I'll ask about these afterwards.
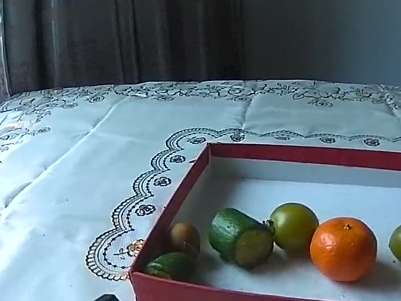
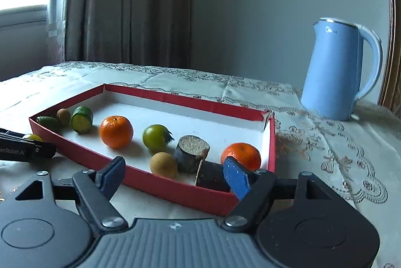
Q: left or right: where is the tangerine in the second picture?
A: Left.
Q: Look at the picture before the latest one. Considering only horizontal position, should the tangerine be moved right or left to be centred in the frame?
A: Left.
